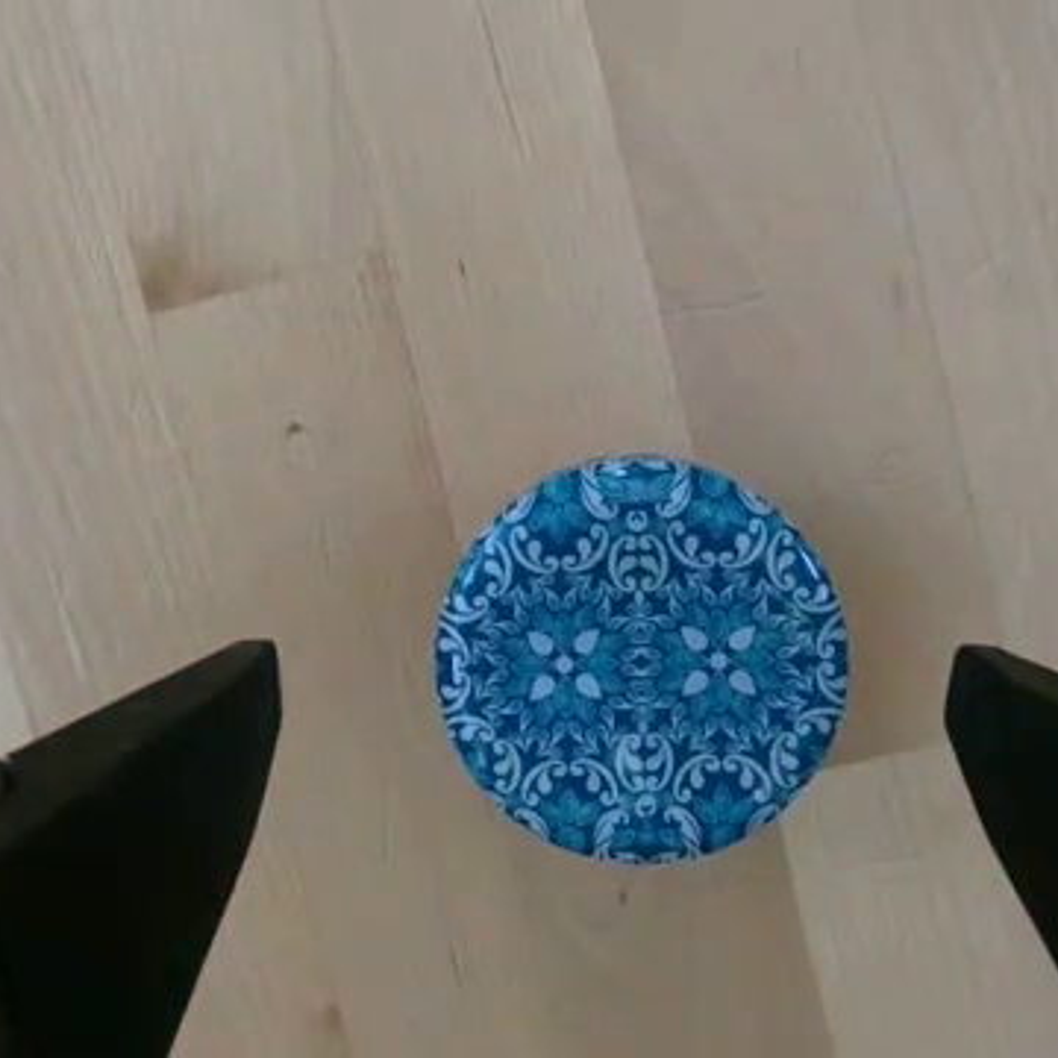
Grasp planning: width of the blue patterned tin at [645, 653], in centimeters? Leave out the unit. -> 5.9
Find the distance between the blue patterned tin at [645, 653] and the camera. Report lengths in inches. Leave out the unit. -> 5.5
